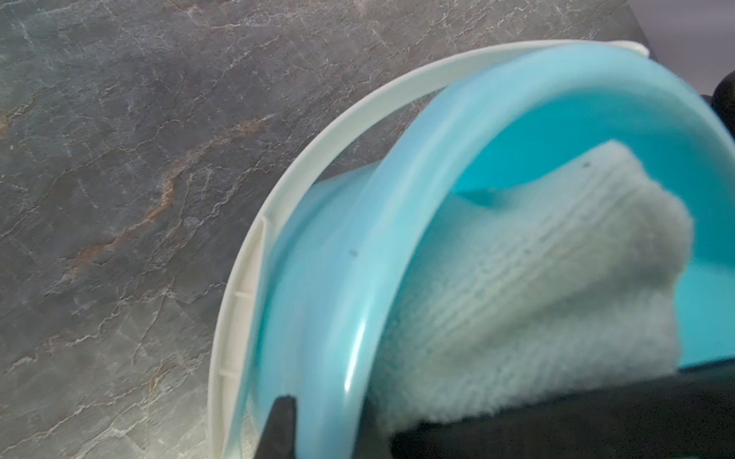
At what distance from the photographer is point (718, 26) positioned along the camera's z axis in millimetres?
533

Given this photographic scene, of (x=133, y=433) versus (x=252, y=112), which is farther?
(x=252, y=112)

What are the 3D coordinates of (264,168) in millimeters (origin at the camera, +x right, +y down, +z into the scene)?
(-81, -45, 289)

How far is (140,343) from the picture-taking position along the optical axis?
23.6 cm

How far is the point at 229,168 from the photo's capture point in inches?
10.90

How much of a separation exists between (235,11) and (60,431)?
304 mm

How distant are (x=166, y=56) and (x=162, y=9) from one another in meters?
0.039

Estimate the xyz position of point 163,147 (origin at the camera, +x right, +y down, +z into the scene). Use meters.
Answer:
(-0.149, -0.056, 0.259)

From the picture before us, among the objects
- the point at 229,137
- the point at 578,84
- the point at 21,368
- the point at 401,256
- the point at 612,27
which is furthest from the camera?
the point at 612,27

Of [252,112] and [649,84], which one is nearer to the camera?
[649,84]

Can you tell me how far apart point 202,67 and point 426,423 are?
28.4 cm

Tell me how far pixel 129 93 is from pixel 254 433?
238 mm

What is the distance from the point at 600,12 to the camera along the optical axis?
50.3 centimetres

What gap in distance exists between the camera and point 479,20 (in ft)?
1.352

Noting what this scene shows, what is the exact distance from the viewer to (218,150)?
10.85 inches

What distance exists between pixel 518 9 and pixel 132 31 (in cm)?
39.6

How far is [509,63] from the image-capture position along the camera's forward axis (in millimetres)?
95

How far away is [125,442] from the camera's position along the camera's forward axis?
226 mm

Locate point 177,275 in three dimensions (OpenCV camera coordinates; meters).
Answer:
(-0.131, 0.029, 0.251)

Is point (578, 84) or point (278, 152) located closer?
point (578, 84)

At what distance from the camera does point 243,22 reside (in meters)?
0.299

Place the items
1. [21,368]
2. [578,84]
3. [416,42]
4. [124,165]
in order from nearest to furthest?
[578,84], [21,368], [124,165], [416,42]

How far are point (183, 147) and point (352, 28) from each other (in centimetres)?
18.6
